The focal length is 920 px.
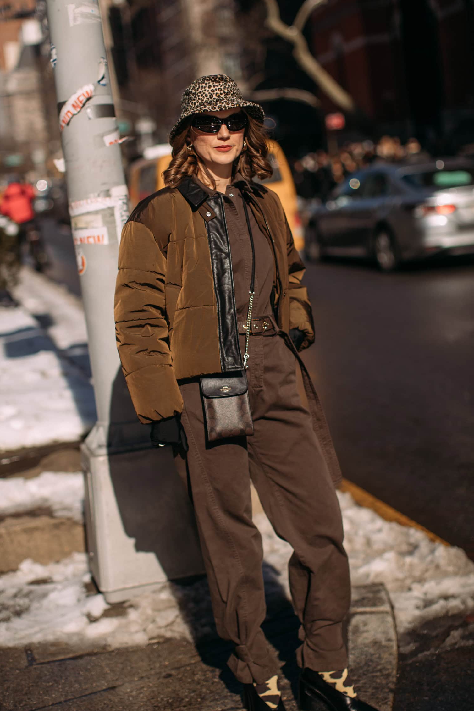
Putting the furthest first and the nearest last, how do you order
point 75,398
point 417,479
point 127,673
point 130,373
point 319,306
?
point 319,306
point 75,398
point 417,479
point 127,673
point 130,373

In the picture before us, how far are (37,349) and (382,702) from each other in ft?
20.8

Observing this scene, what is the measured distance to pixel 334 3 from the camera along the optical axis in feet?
140

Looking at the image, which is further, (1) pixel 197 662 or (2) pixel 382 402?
(2) pixel 382 402

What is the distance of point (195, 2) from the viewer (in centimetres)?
7423

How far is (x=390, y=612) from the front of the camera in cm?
356

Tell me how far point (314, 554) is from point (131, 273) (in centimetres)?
106

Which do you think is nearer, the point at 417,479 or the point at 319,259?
the point at 417,479

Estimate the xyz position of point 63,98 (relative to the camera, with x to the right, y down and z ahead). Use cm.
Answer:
(-72, -106, 378)

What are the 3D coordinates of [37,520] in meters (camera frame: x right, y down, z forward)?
(-0.95, 0.79, 4.37)

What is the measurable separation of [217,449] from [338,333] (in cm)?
699

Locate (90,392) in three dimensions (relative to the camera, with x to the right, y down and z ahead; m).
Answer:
(-1.03, 0.26, 6.45)

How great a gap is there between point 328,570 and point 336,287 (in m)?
10.4

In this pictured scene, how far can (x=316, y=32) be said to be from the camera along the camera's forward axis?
45017 millimetres

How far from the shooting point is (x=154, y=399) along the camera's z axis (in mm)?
2727

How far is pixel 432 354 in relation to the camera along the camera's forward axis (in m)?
8.18

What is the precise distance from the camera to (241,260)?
2858 mm

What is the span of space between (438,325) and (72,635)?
6.53 m

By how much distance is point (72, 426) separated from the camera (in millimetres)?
5616

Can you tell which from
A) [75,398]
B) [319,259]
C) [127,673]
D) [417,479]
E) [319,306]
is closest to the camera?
[127,673]

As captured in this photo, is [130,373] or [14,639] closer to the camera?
[130,373]

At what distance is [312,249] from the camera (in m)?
16.8

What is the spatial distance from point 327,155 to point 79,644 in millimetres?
30625
